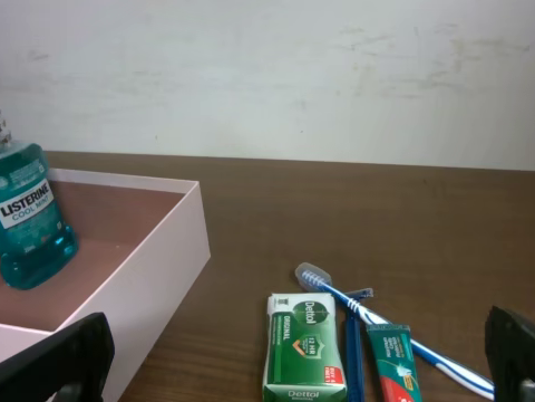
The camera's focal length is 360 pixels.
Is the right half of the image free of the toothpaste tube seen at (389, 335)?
No
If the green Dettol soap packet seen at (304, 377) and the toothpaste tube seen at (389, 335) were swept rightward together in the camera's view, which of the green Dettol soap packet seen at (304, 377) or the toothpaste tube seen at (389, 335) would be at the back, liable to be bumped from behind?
The green Dettol soap packet
